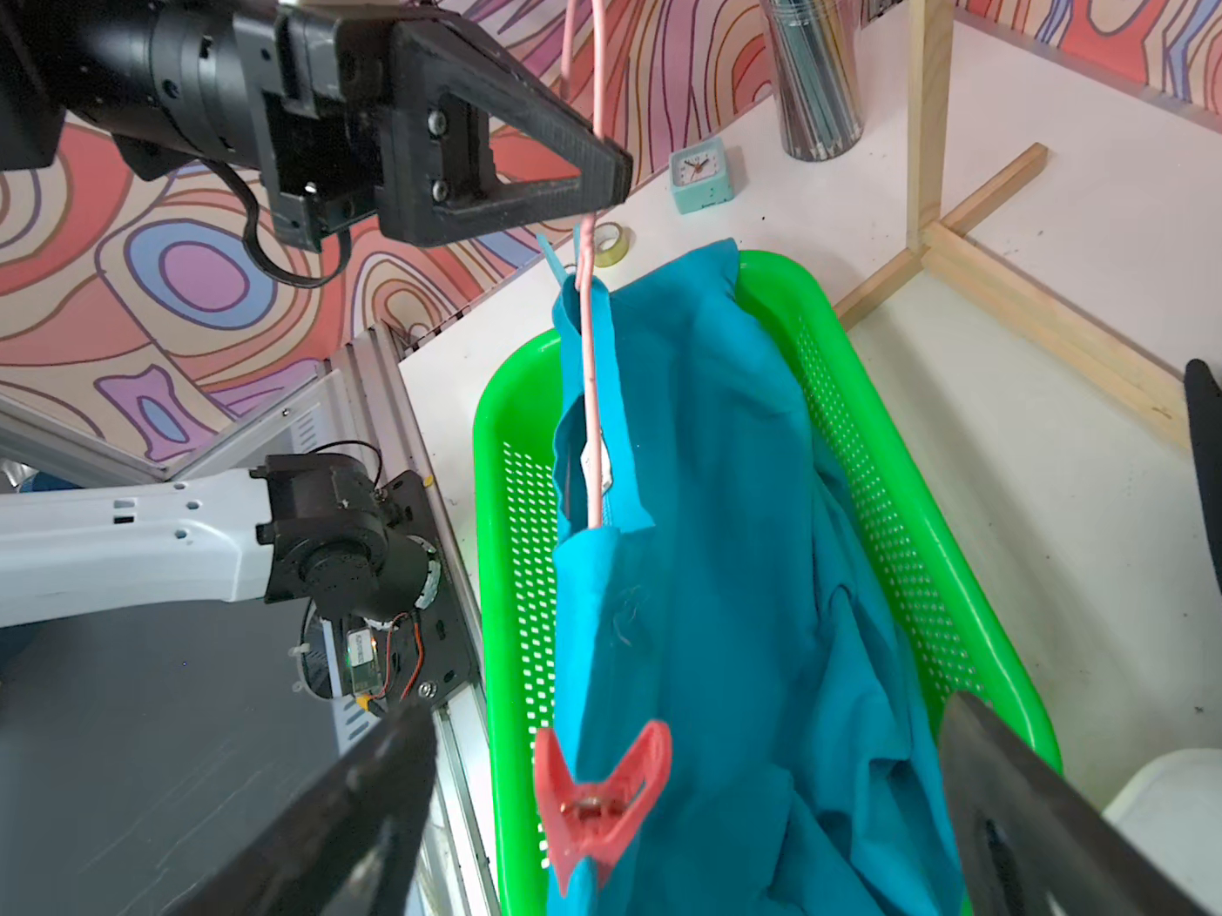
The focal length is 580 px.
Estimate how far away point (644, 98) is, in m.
0.67
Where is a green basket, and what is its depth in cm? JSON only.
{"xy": [966, 656], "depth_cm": 29.0}
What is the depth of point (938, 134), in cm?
39.5
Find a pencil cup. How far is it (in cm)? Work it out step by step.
Location: (809, 10)
Edges: (774, 71), (854, 61)
Apparent size = √((854 − 774)² + (71 − 61)²) = 81 px
Physical size ≈ 7.2 cm
Depth = focal length × physical size ÷ apparent size = 580 × 7.2 ÷ 81 = 51.6 cm
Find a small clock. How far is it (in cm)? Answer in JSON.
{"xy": [698, 178], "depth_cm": 60.0}
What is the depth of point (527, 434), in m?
0.45
